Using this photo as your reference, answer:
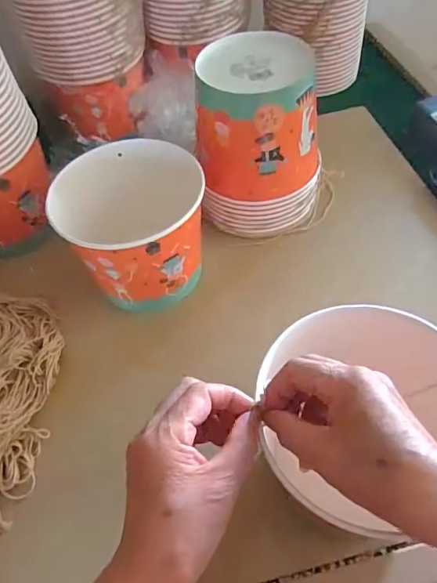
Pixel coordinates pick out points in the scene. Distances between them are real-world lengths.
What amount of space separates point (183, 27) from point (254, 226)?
12.22 inches

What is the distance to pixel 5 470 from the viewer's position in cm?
42.5

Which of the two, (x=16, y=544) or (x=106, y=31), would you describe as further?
(x=106, y=31)

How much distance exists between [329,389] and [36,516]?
31.6cm

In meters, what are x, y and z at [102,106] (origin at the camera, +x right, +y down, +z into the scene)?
(-0.167, -0.268, 0.653)

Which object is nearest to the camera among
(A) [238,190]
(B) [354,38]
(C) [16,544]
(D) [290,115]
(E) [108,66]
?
(C) [16,544]

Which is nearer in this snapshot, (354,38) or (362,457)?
(362,457)

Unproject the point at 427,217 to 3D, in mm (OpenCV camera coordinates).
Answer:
(273, -97, 589)

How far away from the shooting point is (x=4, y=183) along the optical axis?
20.05 inches

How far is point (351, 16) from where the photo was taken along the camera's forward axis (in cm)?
70.8

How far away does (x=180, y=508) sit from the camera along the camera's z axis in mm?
248

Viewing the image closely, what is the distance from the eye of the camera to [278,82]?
0.478 metres

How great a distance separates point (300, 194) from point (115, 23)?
1.069 feet

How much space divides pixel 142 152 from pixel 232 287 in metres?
0.188

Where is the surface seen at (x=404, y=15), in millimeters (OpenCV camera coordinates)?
(464, -688, 1124)

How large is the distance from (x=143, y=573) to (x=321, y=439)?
121mm

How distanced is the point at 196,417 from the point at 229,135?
323 millimetres

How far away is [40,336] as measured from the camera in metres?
0.495

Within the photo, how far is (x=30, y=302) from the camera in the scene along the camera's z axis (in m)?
0.529

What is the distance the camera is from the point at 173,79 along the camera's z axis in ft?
2.231

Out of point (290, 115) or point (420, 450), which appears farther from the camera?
point (290, 115)

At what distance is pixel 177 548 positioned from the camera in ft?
0.795

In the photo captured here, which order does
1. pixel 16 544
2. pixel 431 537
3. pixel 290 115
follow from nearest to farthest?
pixel 431 537, pixel 16 544, pixel 290 115
